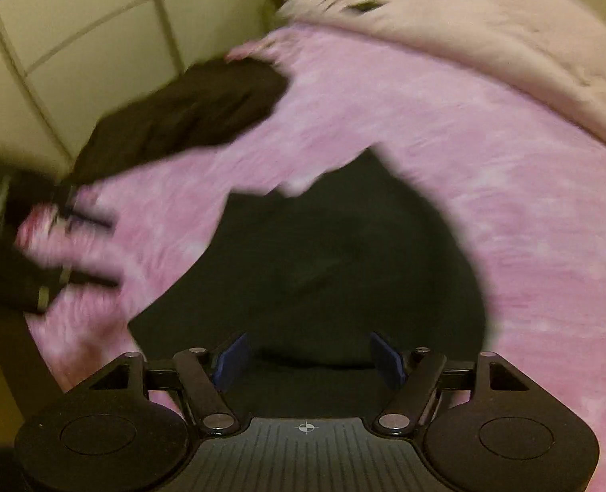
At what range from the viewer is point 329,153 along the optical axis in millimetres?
414

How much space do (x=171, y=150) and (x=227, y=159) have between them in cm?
10.7

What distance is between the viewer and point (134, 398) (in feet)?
0.191

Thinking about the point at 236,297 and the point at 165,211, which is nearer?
the point at 236,297

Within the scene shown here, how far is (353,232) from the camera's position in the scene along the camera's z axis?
11.63 inches

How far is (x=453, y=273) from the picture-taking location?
0.954 feet

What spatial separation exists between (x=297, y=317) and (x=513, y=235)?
30.0cm

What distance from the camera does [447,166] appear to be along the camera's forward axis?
1.293ft

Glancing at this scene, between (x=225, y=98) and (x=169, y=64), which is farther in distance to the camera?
(x=169, y=64)

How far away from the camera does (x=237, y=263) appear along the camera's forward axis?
0.290 metres

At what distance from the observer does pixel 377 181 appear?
0.375 meters

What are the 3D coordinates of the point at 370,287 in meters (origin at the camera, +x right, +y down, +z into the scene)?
(0.059, 0.036, 0.258)

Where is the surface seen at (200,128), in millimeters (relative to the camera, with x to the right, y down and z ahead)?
(-158, -184, 424)

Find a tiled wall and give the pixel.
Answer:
(67, 67)

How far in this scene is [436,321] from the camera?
0.772ft

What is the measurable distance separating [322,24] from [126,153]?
70.7 cm

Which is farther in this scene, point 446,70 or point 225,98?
point 446,70

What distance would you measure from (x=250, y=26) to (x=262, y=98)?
149.8 centimetres
